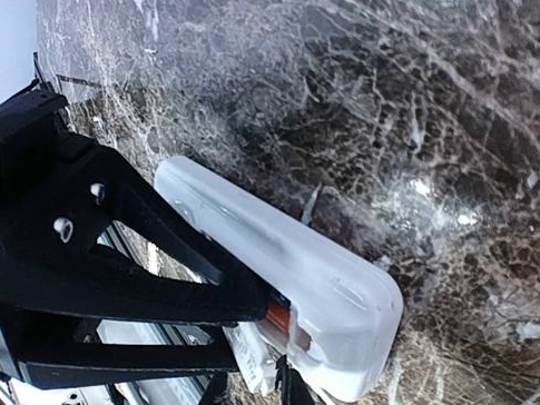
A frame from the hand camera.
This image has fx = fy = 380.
Question: If I'm looking through this camera, how far away is the spot at column 513, row 10?
Answer: About 5.9 cm from the camera.

Question: If I'm looking through this camera, how far away is the spot at column 506, row 155?
Answer: About 7.1 cm from the camera.

Question: If I'm looking through this camera, how far away is the spot at column 481, row 99?
Answer: About 7.1 cm from the camera.

Question: If I'm looking through this camera, how far away is the spot at column 312, row 164?
Answer: About 11.8 cm from the camera.

